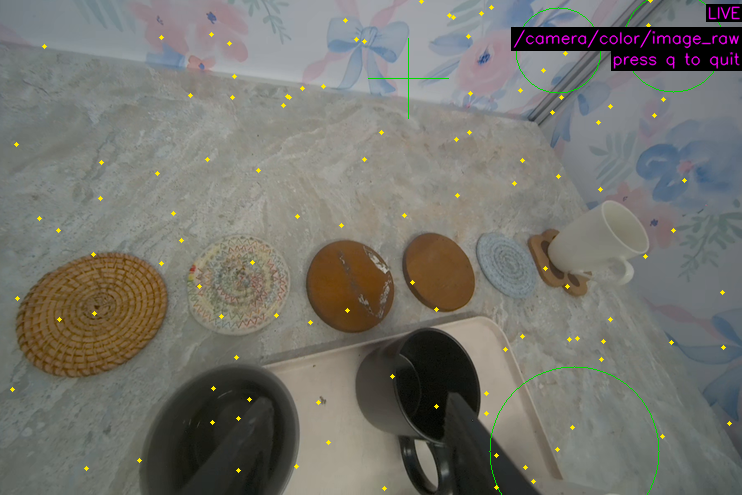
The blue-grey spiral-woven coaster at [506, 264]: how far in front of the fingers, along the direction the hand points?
~0.322m
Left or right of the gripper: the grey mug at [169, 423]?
left
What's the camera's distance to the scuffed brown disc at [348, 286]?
~0.334m
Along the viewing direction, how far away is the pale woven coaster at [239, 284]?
~0.301m
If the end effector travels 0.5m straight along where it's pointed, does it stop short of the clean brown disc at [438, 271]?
no
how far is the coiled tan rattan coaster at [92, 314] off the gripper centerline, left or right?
0.235m left
